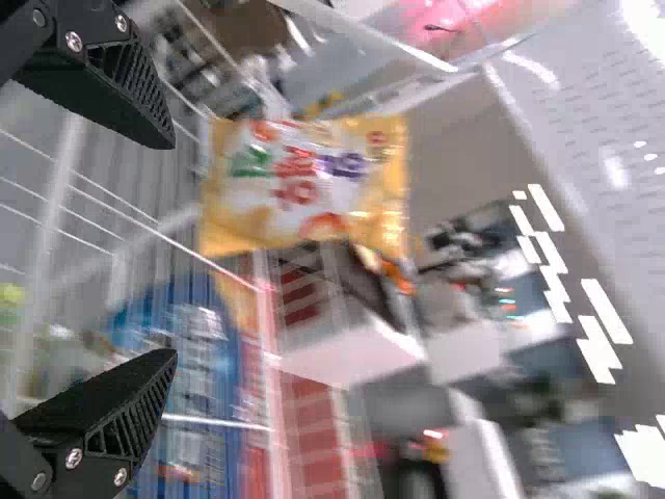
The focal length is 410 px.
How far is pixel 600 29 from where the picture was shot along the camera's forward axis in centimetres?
42.0

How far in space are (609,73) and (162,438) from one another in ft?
1.80

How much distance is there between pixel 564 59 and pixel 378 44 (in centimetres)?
19.7

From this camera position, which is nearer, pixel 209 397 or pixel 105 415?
pixel 105 415

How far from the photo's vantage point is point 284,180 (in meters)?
0.44

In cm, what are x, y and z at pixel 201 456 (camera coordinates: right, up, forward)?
(-12.7, -19.6, 37.9)

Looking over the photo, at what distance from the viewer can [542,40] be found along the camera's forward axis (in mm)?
450

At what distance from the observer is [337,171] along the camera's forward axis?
445mm

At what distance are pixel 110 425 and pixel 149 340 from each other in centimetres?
36.9

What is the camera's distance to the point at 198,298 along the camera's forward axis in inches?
18.19

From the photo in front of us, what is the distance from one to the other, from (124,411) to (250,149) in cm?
38.8

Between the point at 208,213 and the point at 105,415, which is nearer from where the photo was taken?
the point at 105,415

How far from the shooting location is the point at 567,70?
16.56 inches

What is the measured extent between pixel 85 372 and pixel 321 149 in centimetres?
34.3

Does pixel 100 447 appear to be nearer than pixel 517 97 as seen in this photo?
Yes

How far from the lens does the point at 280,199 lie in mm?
434

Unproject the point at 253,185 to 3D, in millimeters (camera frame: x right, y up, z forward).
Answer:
(-91, 66, 442)

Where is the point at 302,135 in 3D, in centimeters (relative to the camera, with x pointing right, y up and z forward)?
(-3.9, 12.7, 46.6)

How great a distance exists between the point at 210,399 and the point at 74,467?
34.6cm

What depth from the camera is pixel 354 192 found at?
1.423 ft

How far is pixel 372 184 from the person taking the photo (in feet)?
1.44
